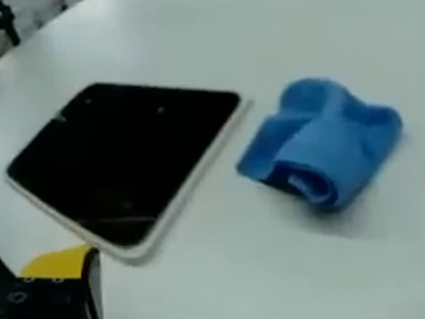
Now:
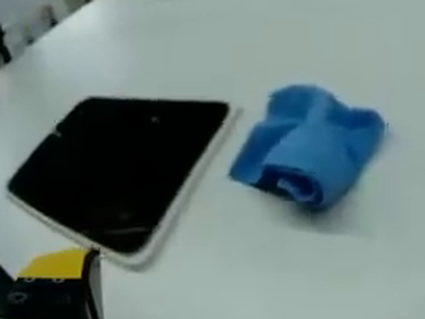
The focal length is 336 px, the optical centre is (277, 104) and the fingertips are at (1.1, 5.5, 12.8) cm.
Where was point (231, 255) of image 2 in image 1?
[236, 254]
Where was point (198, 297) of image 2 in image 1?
[199, 296]
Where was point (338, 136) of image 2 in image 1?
[353, 132]
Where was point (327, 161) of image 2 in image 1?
[340, 159]
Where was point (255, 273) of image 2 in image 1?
[260, 274]
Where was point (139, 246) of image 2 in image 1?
[138, 239]
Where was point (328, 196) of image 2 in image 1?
[342, 197]
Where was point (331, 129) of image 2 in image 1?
[346, 125]
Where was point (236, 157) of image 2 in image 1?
[245, 150]
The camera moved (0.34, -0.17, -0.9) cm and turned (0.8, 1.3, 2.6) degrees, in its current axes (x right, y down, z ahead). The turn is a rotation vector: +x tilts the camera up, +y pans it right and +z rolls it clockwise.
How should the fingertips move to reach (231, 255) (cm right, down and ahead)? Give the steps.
Same point in image 1: (236, 254)
Lens distortion: too large to triangulate
Depth: about 17.9 cm
Right of the camera: about -2.6 cm
Down from the camera: about 8.7 cm
From the fingertips = (right, down, depth) - fingertips = (-2.6, 8.7, 17.9) - (1.1, 5.5, 12.8) = (-3.7, 3.2, 5.1) cm
Between the fingers? no
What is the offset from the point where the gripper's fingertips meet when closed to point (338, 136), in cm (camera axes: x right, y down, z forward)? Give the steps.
Same point in image 1: (353, 132)
Lens distortion: small
Without the rotation = (353, 132) rotated by (-0.8, -1.3, -2.6) degrees = (346, 133)
Disparity in x = 346 - 338 = 8 px, too small to triangulate
Depth: about 20.9 cm
Right of the camera = (x - centre x) * depth / focal length = (338 - 277) * 20.9 / 336 = 3.8 cm
Down from the camera = (y - centre y) * depth / focal length = (136 - 104) * 20.9 / 336 = 2.0 cm
From the fingertips = (right, down, depth) - fingertips = (3.8, 2.0, 20.9) - (1.1, 5.5, 12.8) = (2.7, -3.5, 8.1) cm
Between the fingers? no
